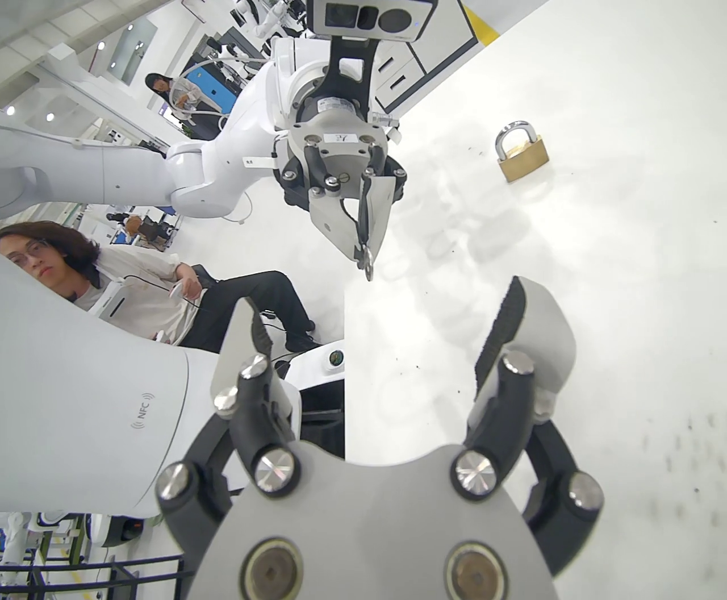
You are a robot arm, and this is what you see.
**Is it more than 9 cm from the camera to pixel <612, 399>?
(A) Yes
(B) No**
(A) Yes

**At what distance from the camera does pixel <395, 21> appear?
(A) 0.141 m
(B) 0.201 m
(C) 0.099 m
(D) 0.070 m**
(A) 0.141 m

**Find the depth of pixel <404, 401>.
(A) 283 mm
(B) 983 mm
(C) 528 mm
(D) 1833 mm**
(A) 283 mm

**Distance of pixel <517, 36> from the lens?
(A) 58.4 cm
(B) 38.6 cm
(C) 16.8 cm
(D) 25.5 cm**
(B) 38.6 cm

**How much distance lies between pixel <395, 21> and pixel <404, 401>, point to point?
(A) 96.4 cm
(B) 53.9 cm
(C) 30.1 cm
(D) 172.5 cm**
(C) 30.1 cm

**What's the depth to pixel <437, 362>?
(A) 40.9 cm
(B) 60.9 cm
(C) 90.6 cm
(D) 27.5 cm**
(D) 27.5 cm

